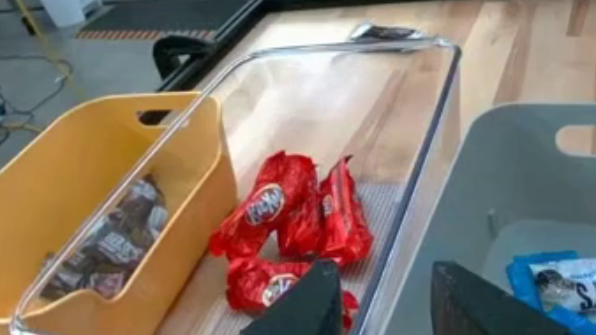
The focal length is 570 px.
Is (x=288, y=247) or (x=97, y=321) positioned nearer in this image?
(x=97, y=321)

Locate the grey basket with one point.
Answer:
(595,145)

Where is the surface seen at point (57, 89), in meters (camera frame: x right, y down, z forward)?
(-1.287, -0.419, 3.160)

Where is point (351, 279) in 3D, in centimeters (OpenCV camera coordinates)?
(3.2, 6.7, 33.8)

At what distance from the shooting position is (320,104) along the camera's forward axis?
51.5 centimetres

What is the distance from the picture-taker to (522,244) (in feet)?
1.045

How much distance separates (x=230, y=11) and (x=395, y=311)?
3.371 m

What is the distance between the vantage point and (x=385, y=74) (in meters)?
0.527

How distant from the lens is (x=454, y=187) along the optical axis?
0.274m

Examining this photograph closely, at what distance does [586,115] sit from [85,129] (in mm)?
354

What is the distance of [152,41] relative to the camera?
3371mm

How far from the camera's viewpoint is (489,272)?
0.310 m

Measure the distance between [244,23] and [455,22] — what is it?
0.833 feet

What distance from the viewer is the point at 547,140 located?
0.298m

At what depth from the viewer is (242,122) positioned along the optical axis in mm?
530

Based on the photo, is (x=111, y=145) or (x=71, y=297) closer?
(x=71, y=297)

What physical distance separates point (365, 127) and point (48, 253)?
0.258 metres

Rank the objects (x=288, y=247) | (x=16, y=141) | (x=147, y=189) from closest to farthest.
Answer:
(x=288, y=247), (x=147, y=189), (x=16, y=141)
